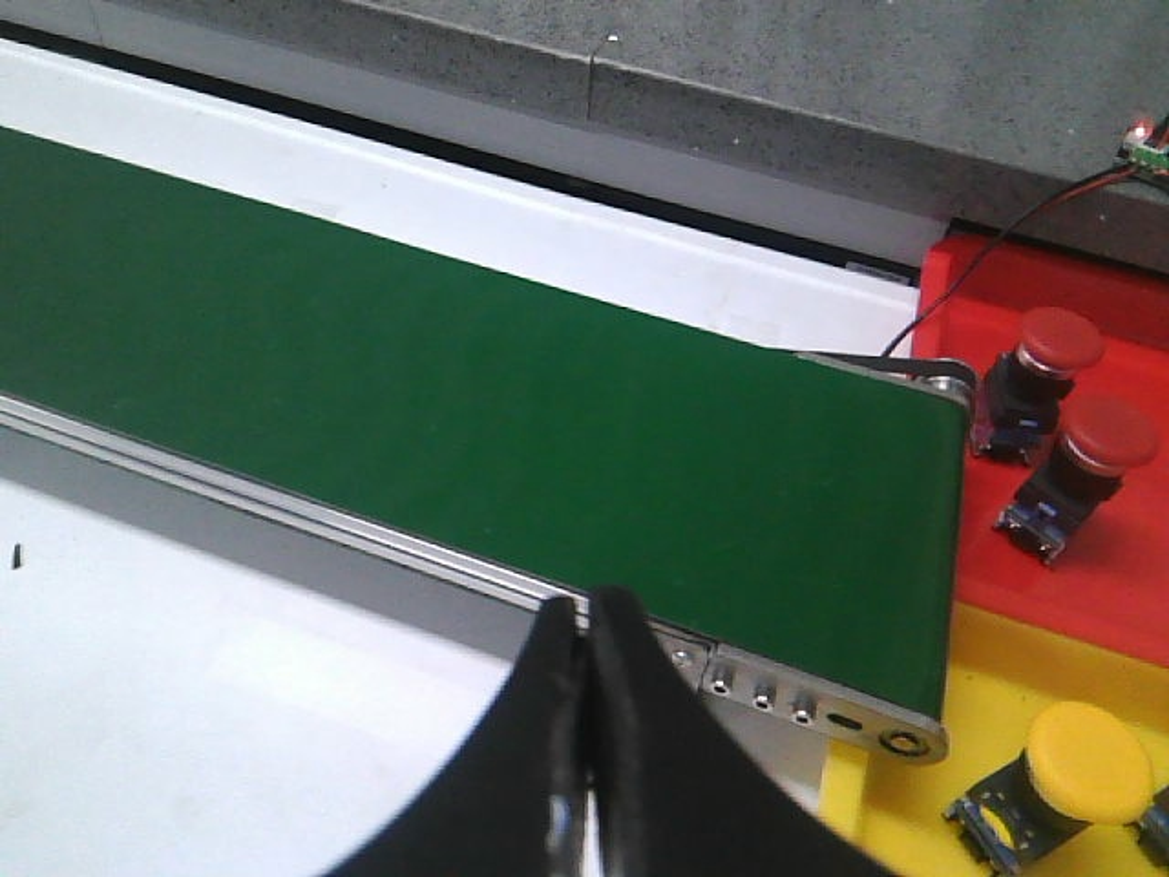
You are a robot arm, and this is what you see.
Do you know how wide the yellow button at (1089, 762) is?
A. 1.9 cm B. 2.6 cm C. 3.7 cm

C

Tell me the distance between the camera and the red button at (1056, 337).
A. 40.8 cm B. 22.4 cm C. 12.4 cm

A

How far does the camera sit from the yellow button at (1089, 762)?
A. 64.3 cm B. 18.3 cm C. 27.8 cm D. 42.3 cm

C

